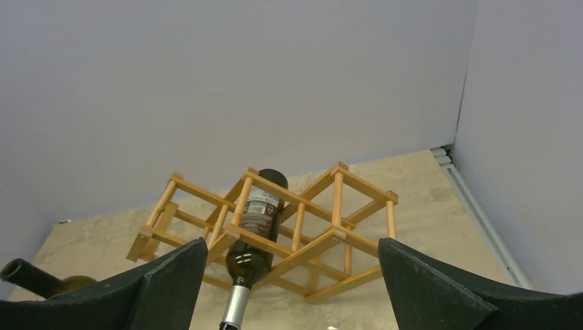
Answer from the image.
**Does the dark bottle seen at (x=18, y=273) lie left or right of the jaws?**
Left

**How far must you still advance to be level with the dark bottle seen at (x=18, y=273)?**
116 millimeters

